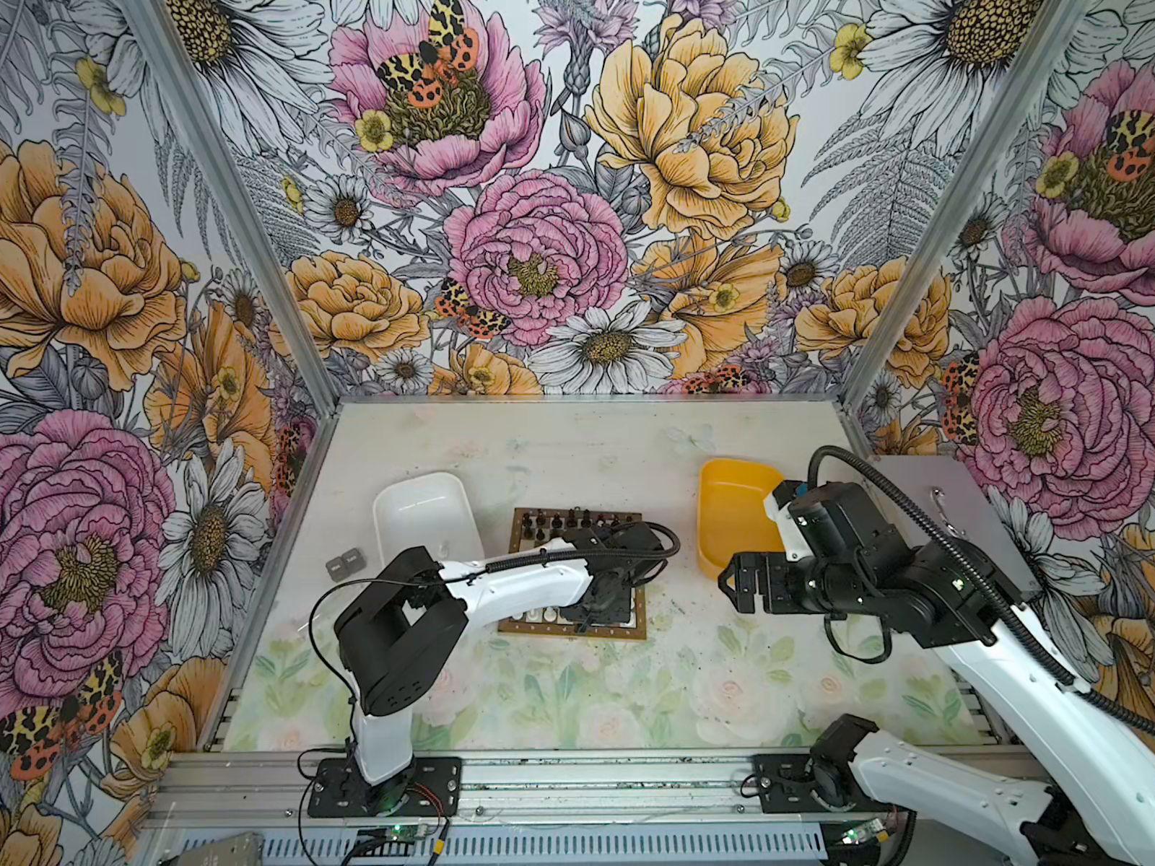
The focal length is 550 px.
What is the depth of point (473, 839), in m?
0.714
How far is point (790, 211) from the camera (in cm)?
96.6
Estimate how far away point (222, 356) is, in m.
0.903
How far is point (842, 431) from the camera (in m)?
1.214
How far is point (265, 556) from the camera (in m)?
1.030
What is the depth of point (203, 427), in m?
0.858
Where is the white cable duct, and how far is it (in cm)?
(769, 847), 71.3 cm
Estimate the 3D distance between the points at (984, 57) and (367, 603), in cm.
109.6
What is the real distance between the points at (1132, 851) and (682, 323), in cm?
94.7
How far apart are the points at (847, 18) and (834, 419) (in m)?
0.745
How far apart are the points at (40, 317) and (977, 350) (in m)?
1.289
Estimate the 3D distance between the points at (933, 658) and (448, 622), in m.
0.400
